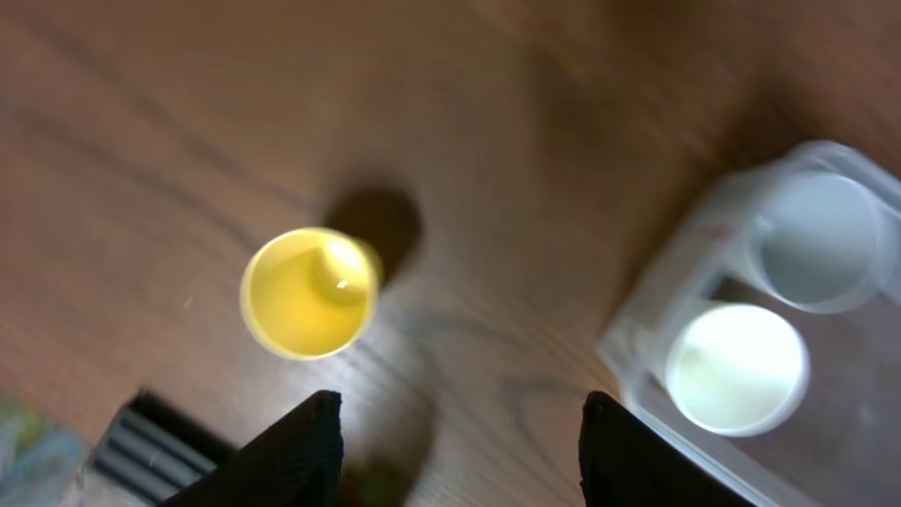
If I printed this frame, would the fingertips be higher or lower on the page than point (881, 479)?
higher
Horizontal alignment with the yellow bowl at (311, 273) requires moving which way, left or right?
left
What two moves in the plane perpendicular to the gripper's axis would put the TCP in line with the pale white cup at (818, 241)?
23.6 cm to the right and 4.8 cm down
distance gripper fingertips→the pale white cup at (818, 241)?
31.2 cm
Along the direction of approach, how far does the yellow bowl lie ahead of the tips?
22.7 cm
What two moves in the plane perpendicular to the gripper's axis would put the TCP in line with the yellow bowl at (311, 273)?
10.5 cm to the left and 8.9 cm down
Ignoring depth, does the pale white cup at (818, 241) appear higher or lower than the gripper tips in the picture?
higher
